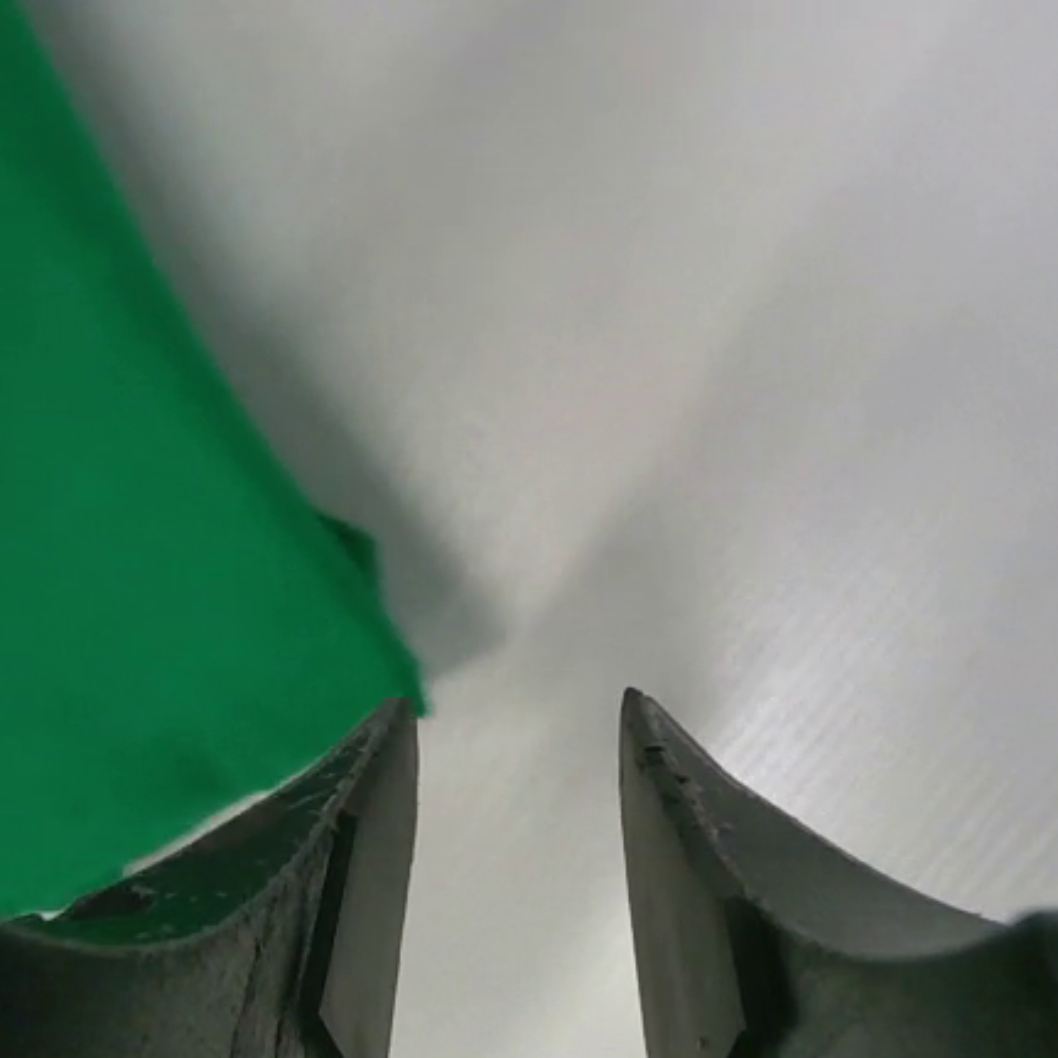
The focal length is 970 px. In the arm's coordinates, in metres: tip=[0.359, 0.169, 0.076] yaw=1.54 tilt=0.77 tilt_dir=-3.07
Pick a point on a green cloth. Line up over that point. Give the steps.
Green cloth: pixel (62, 622)
Going straight down, the gripper lands at: (551, 650)
Offset right in the image ≈ -0.105 m
Offset up in the image ≈ 0.006 m
Image right, in the arm's axes = (cos(yaw), sin(yaw)) = (cos(1.54), sin(1.54)) = (0.031, 1.000)
Image up, in the arm's axes = (-sin(yaw), cos(yaw)) = (-1.000, 0.031)
Move = offset right × image right + offset up × image up = -0.105 × (0.031, 1.000) + 0.006 × (-1.000, 0.031) = (-0.009, -0.105) m
Goal = tip + move = (0.359, 0.169) + (-0.009, -0.105) = (0.350, 0.064) m
Length of the move = √((-0.009)² + (-0.105)²) = 0.105 m
Lined up to begin with (within 0.02 m)? 0.105 ≥ 0.02, so no
